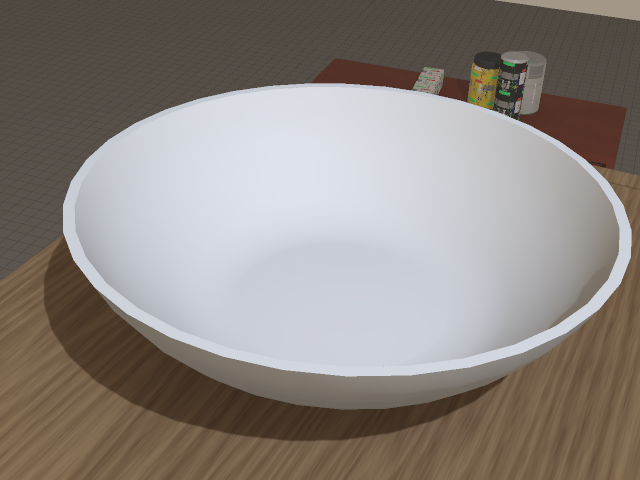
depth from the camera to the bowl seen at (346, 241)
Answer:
Depth: 299 millimeters.
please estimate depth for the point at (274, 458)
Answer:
I'd estimate 224 millimeters.
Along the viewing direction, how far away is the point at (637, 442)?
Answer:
Close to 232 millimeters.
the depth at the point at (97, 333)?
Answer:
The point at (97, 333) sits about 261 millimeters away.
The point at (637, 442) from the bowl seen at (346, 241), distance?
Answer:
About 109 millimeters apart.
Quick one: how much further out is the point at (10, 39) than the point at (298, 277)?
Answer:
That's about 3338 millimeters.
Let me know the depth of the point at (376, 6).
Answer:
4104 millimeters from the camera.
